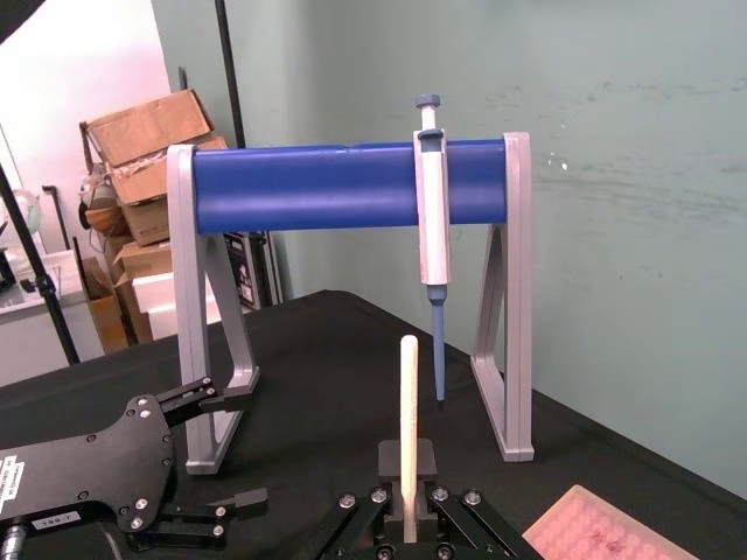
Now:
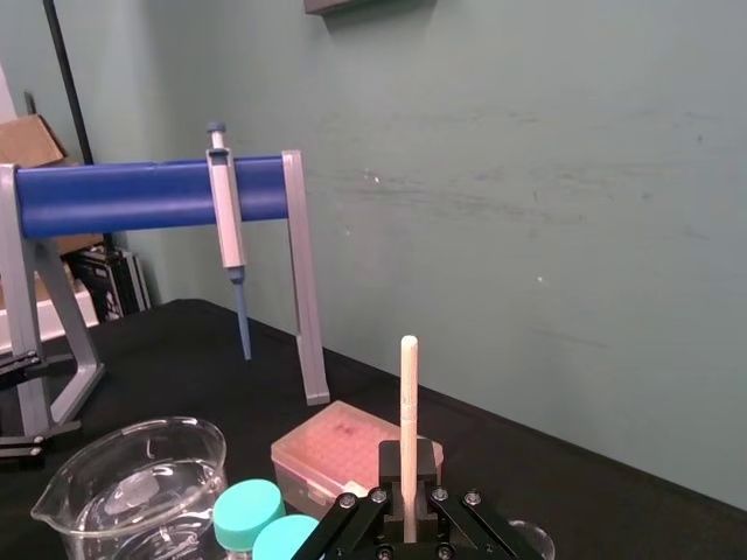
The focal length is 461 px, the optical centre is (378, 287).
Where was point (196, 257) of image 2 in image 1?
[330, 237]
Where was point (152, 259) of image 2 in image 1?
[284, 235]
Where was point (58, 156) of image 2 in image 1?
[206, 130]
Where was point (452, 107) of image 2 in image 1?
[698, 73]
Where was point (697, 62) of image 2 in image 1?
out of view
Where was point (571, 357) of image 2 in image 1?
out of view
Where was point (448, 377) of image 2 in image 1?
[630, 411]
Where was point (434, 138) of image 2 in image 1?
[661, 115]
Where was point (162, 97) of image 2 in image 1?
[310, 68]
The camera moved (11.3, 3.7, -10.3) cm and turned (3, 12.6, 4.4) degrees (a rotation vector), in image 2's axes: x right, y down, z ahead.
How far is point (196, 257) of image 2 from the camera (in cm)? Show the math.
Same point in image 1: (330, 237)
Lens distortion: small
Without the rotation = (330, 237) rotated by (-3, -12.6, -4.4) degrees = (221, 268)
Parallax in x = 221 − 196 = 25 px
Pixels from centre = 221 − 378 = -157 px
Depth = (focal length × move right − pixels from centre × move ahead) ÷ parallax = (461 × 11.3 − (-157) × (-10.3)) ÷ 25 = (5209.3 − 1617.1) ÷ 25 = 3592.2 ÷ 25 = 143.7 cm
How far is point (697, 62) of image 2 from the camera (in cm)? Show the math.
Same point in image 1: out of view, so can't triangulate
Estimated depth ≈ 51.2 cm
